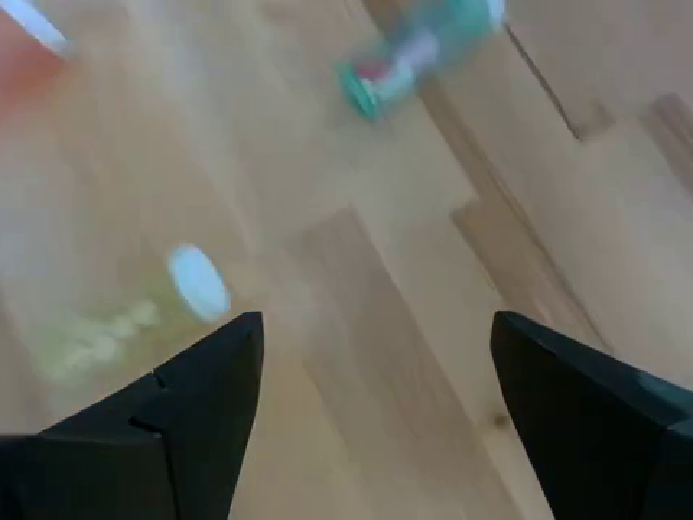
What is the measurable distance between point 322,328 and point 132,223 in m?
0.087

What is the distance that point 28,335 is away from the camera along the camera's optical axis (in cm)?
18.1

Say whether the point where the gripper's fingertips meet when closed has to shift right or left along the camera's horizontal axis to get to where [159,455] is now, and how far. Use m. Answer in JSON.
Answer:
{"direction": "left", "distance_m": 0.033}

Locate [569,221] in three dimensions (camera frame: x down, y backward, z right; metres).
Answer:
(-0.014, -0.174, 0.083)

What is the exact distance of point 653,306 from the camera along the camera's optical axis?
0.549 ft

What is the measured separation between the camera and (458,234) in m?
0.176

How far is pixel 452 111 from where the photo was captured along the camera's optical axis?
18.4 cm

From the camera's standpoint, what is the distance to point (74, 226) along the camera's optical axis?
0.611ft

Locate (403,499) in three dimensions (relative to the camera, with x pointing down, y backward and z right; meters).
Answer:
(0.083, -0.163, 0.020)

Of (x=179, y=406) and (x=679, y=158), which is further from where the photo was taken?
(x=679, y=158)

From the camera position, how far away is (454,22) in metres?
0.174

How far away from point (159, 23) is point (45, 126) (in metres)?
0.065

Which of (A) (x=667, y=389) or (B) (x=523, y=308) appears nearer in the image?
(A) (x=667, y=389)

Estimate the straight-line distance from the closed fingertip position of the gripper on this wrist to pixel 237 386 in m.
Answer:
0.039

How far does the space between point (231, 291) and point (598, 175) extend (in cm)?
14.5

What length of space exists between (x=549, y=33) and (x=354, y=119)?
8.6cm

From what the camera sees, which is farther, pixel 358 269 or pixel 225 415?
pixel 358 269

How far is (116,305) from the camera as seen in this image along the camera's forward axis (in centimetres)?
18.0

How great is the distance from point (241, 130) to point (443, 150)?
3.18 inches

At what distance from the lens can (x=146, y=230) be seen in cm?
18.4

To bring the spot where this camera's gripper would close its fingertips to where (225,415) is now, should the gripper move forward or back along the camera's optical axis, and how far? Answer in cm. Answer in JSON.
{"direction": "back", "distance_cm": 3.0}

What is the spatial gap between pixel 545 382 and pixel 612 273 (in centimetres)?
10.3

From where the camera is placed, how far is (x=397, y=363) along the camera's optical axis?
170 millimetres

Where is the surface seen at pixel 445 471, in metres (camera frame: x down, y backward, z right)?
(0.074, -0.164, 0.034)

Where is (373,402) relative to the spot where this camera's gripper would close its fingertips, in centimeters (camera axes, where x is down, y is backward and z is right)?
(3.4, -5.9, -0.1)
